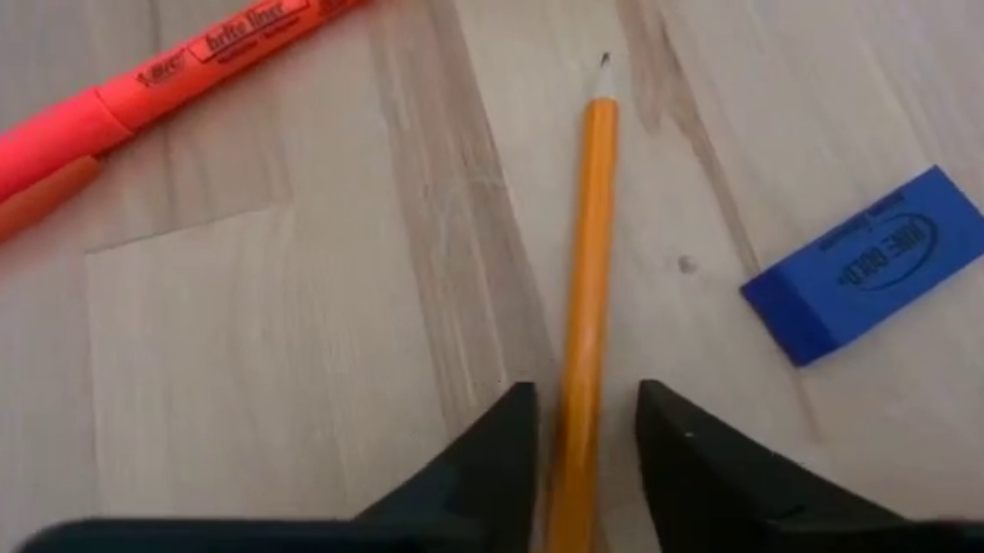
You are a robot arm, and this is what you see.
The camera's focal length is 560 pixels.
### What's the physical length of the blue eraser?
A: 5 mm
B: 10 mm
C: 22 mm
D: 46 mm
D

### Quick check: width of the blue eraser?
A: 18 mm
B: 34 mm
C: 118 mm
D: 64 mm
A

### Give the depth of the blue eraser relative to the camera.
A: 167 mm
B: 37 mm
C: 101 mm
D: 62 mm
C

